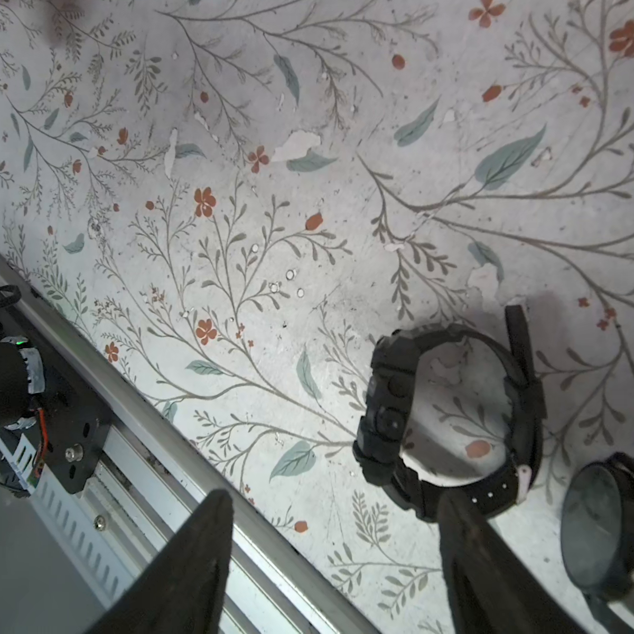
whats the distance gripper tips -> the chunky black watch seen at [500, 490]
Around 7.8 centimeters, I'd say.
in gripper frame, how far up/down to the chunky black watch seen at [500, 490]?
It's 3.2 centimeters down.
